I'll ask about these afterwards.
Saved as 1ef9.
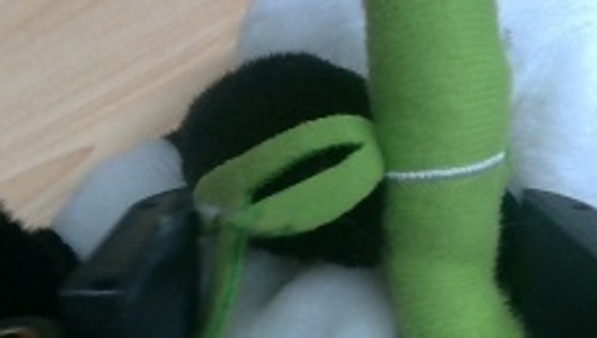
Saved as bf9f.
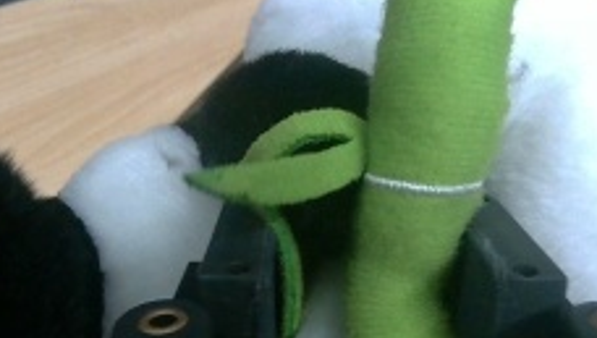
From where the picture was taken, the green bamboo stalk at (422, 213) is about 8.4 cm away.
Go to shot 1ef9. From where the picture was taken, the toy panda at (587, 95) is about 9.7 cm away.
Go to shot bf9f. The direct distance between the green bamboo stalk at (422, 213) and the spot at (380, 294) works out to 1.4 cm.
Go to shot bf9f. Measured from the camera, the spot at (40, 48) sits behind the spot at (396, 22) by 29.5 cm.
